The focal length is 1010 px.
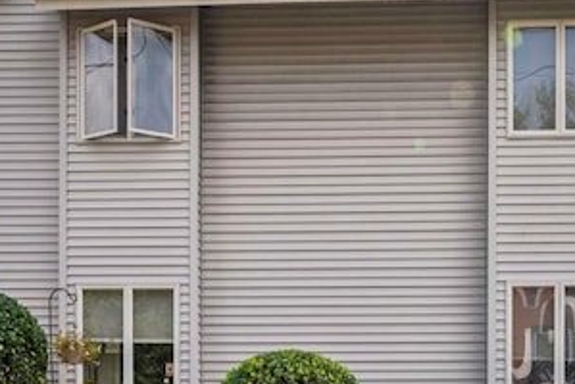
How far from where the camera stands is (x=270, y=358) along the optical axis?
366 inches

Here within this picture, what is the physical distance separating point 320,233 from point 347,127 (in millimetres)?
1335

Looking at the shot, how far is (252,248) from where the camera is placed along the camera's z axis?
40.7 ft

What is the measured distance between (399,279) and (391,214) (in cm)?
80

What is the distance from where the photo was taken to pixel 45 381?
11.3 m

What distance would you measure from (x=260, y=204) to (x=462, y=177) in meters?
2.49

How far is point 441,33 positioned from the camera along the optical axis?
12.4 meters

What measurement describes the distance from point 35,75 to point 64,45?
1.95ft

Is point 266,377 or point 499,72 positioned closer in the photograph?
point 266,377

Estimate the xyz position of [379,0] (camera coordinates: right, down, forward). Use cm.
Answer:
(108, -223, 1183)

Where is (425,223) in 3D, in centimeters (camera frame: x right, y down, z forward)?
(168, 38, 1221)

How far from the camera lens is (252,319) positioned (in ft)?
40.4

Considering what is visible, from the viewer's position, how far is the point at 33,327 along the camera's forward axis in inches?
446

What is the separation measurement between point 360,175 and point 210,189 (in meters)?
1.85

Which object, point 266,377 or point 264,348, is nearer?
point 266,377

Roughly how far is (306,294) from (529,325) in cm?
269

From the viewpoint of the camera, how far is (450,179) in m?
12.2

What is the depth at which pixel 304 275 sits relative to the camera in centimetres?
1230

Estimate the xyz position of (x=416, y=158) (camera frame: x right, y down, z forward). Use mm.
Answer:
(1573, -410, 12305)

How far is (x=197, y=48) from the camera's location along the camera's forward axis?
1230 centimetres
